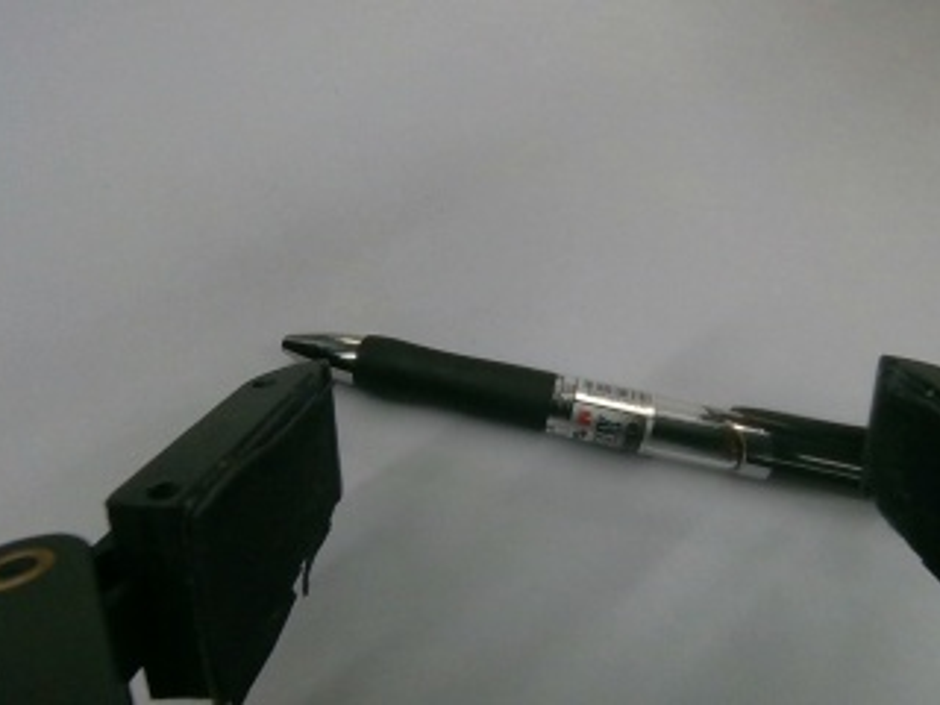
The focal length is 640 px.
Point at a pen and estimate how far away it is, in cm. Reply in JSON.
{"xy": [738, 439], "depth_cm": 12.2}
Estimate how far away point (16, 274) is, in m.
0.133
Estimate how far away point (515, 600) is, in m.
0.111
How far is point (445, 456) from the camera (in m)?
0.123
